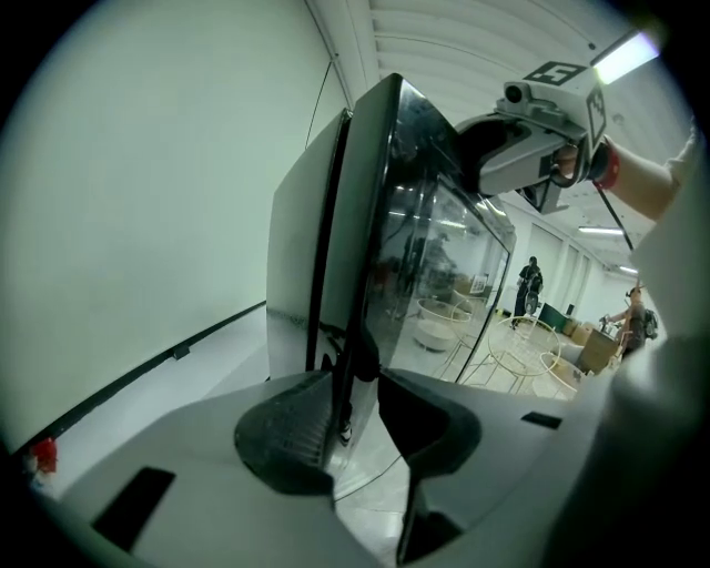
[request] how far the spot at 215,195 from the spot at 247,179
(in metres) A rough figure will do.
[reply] 0.20 m
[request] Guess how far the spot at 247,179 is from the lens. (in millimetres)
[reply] 643 mm
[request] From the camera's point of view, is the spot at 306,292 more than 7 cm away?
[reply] Yep
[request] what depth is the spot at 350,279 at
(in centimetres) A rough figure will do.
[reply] 9 cm
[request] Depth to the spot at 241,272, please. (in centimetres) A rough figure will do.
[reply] 77 cm
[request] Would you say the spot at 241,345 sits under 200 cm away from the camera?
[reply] Yep
